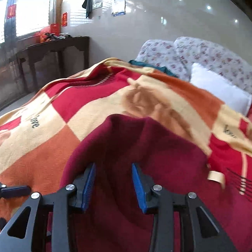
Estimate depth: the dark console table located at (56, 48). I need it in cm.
~101.2 cm
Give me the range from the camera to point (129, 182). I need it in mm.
~116 mm
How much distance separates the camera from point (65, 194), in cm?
~6.0 cm
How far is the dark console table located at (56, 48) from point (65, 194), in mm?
~1558 mm
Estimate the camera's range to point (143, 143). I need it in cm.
~13.7 cm
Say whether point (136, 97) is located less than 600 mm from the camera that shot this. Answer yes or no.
yes
